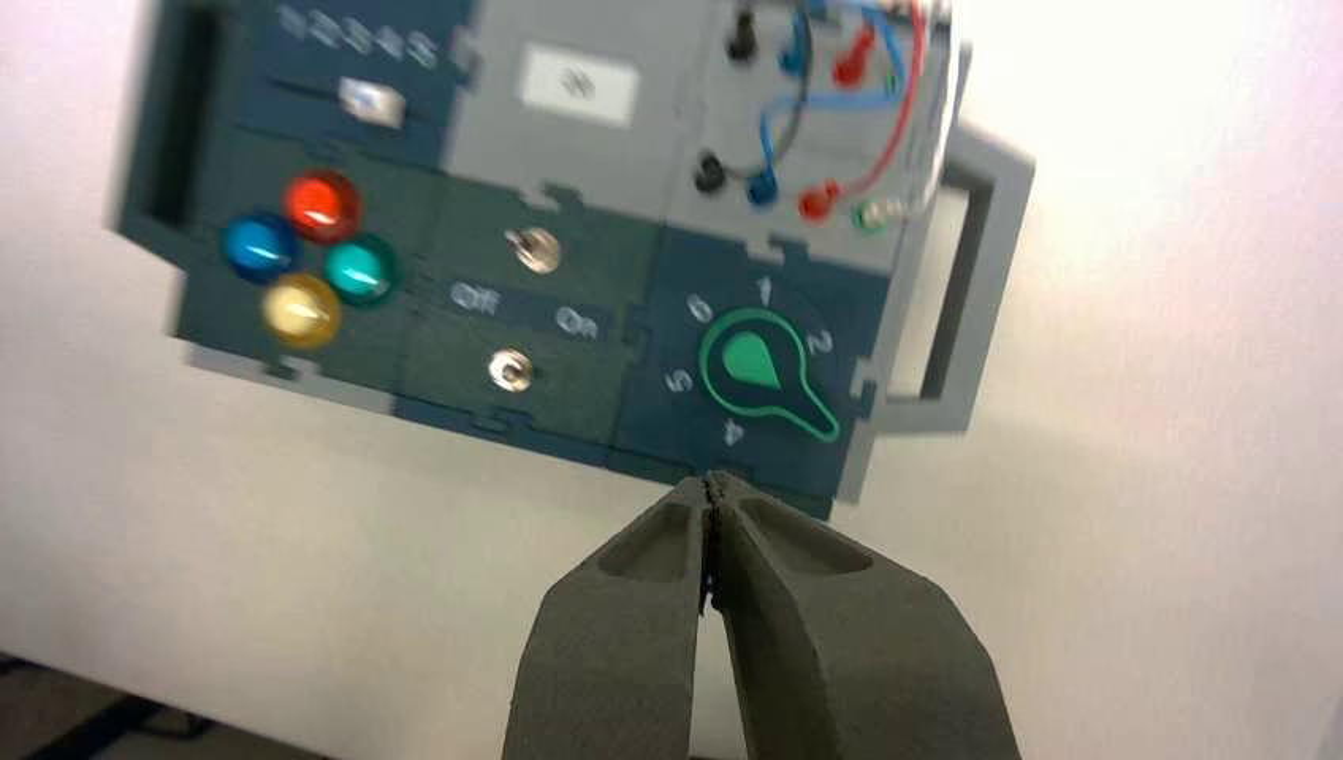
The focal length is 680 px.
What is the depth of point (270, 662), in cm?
40.1
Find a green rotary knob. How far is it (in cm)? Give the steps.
Pixel: (751, 358)
Edges: (718, 403), (807, 365)
Apparent size = √((807 − 718)² + (403 − 365)²) = 97 px
Actual size ≈ 3.8 cm
Distance from the camera = focal length × actual size / apparent size = 680 × 3.8 / 97 = 26.6 cm
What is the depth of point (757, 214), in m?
0.285
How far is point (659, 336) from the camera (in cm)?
29.0
